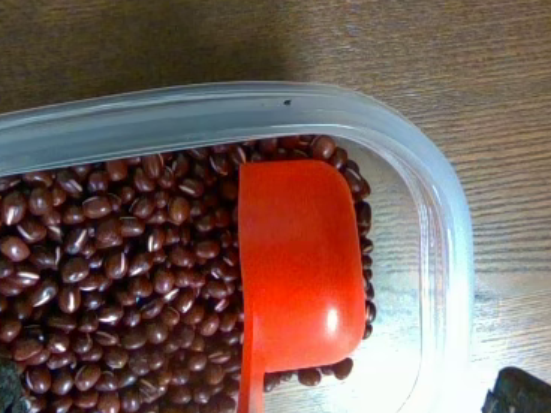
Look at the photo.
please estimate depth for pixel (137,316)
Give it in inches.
5.6 inches.

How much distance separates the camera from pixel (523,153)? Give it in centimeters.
19.5 centimeters.

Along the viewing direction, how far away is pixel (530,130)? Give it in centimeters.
19.3 centimeters.

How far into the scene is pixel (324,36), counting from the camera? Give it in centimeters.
16.9 centimeters.

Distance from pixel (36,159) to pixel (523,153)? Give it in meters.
0.177 meters.

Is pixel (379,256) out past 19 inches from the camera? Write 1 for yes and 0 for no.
0

